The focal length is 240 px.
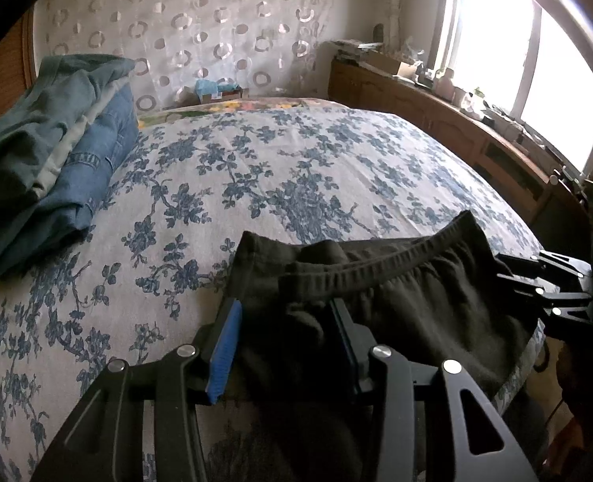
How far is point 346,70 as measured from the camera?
1623mm

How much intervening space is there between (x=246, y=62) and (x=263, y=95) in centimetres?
32.3

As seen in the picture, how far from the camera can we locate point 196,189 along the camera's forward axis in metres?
0.200

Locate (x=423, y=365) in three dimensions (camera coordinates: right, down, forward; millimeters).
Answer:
(46, 44, 71)

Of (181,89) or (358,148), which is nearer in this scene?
(358,148)

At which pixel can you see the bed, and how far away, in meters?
(290, 171), 0.235 meters

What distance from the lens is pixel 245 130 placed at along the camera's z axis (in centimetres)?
29.3

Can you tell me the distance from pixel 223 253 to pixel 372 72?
186.6 cm

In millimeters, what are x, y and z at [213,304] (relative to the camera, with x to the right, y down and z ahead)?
(-48, 36, 132)

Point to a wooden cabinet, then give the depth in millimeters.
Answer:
[448, 112], 1045 millimeters

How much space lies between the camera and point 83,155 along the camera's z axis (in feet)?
0.416

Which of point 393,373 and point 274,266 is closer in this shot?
point 393,373

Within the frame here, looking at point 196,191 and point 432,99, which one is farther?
point 432,99

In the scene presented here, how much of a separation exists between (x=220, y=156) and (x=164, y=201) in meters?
0.085

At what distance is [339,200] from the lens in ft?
0.702

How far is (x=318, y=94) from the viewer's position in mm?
1887

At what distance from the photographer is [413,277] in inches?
6.03

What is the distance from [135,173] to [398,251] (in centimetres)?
25.8

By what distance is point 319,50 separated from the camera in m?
1.588
